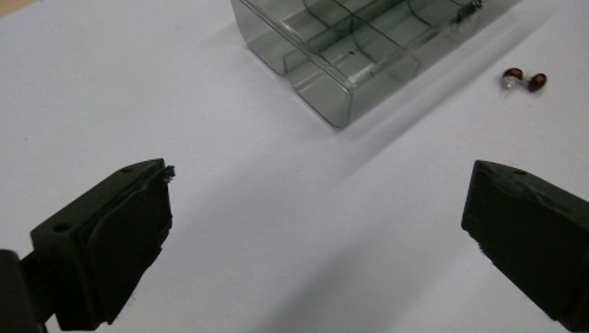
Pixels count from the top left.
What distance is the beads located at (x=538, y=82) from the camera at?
~19.4 centimeters
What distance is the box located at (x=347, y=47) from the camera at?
~22.6 centimeters
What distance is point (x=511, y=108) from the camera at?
~19.7 centimeters
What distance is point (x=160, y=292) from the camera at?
~16.1 centimeters
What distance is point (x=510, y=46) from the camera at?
~22.1 centimeters
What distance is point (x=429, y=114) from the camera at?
~20.0 centimeters
